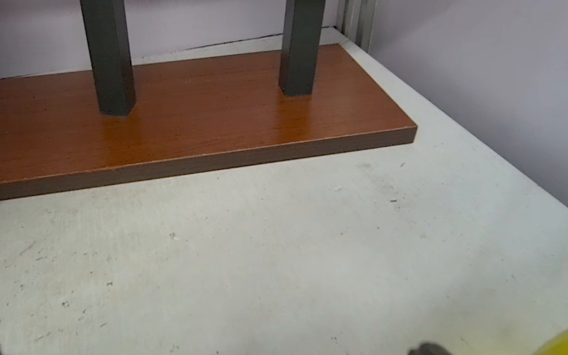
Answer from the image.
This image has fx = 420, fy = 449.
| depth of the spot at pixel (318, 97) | 381 mm |
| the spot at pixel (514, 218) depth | 315 mm |
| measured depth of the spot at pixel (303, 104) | 369 mm |
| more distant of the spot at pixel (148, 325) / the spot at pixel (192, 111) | the spot at pixel (192, 111) |
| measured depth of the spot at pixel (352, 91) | 392 mm |
